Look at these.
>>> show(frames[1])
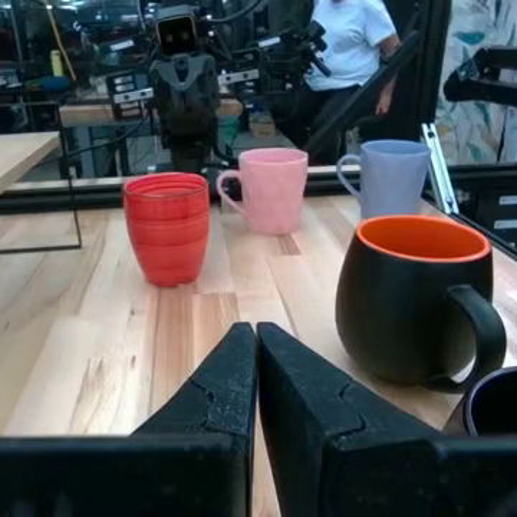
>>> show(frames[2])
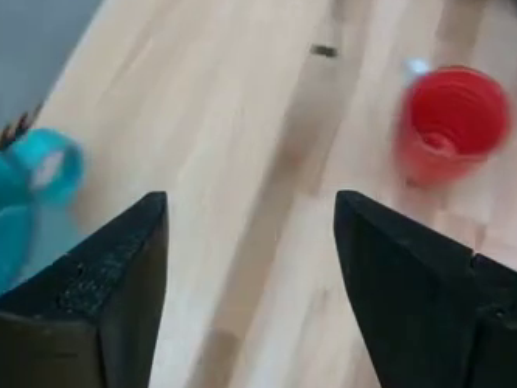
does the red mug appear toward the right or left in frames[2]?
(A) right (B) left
(A)
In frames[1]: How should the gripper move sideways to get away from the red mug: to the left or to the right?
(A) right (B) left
(A)
